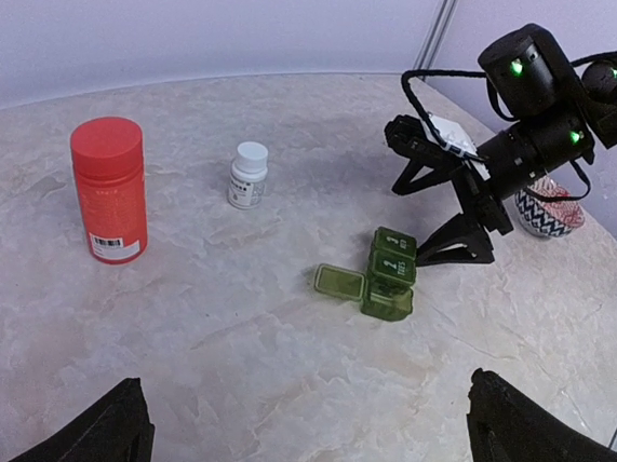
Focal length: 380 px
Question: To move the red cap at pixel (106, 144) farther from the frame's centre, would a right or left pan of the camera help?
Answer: right

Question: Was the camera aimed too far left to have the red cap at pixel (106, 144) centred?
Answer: no

